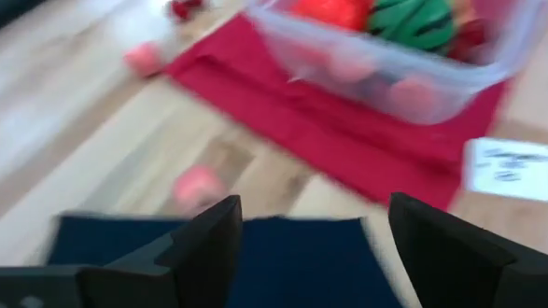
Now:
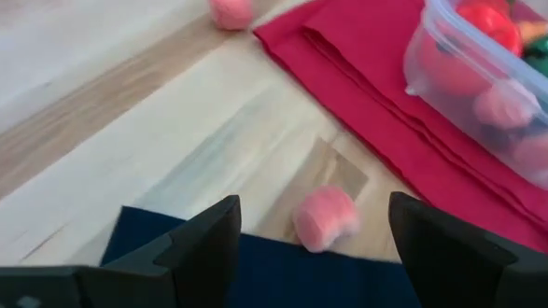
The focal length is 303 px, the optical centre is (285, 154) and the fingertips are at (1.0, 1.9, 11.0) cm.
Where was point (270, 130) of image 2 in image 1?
[174, 139]
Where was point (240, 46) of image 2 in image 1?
[158, 84]
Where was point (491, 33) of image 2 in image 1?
[324, 14]
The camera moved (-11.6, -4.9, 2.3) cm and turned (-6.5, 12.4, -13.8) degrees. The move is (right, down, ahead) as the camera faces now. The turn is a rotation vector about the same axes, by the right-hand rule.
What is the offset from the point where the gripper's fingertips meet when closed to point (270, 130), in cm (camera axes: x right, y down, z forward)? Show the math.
Same point in image 1: (174, 139)
Lens distortion: small
With the camera's turn undone = (174, 139) rotated by (6.5, -12.4, 13.8) degrees = (102, 62)
Shift in x = 102 − 270 = -168 px
Pixels from centre = 102 − 285 = -183 px
Depth = (focal length × move right − pixels from centre × move ahead) / shift = (303 × (-11.6) − (-183) × 2.3) / (-168) = (-3514.8 − (-420.9)) / (-168) = -3093.9 / (-168) = 18.4 cm
Right of the camera = (x − centre x) × depth / focal length = (270 − 285) × 18.4 / 303 = -0.9 cm
Down from the camera = (y − centre y) × depth / focal length = (130 − 154) × 18.4 / 303 = -1.5 cm
Offset = (right, down, depth) − fingertips = (-0.9, -1.5, 18.4) − (1.0, 1.9, 11.0) = (-1.9, -3.4, 7.4) cm
Between the fingers? no
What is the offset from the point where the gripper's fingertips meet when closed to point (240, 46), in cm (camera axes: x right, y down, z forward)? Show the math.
Same point in image 1: (158, 84)
Lens distortion: small
With the camera's turn undone = (158, 84) rotated by (6.5, -12.4, 13.8) degrees = (94, -7)
Shift in x = 94 − 240 = -146 px
Pixels from centre = 94 − 285 = -191 px
Depth = (focal length × move right − pixels from centre × move ahead) / shift = (303 × (-11.6) − (-191) × 2.3) / (-146) = (-3514.8 − (-439.3)) / (-146) = -3075.5 / (-146) = 21.1 cm
Right of the camera = (x − centre x) × depth / focal length = (240 − 285) × 21.1 / 303 = -3.1 cm
Down from the camera = (y − centre y) × depth / focal length = (46 − 154) × 21.1 / 303 = -7.5 cm
Offset = (right, down, depth) − fingertips = (-3.1, -7.5, 21.1) − (1.0, 1.9, 11.0) = (-4.1, -9.4, 10.1) cm
Between the fingers? no
